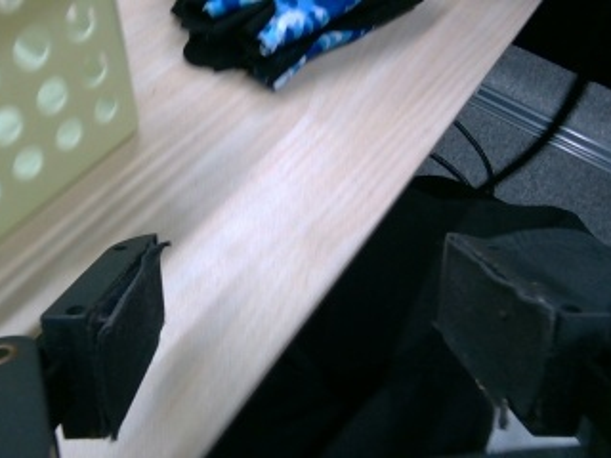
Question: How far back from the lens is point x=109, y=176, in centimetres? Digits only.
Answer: 14.2

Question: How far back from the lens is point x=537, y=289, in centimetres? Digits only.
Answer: 7.3

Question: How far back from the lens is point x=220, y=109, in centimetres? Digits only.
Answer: 16.7

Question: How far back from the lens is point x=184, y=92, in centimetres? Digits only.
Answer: 16.9

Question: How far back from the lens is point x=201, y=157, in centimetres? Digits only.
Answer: 15.3

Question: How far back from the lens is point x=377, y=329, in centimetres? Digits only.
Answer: 25.3

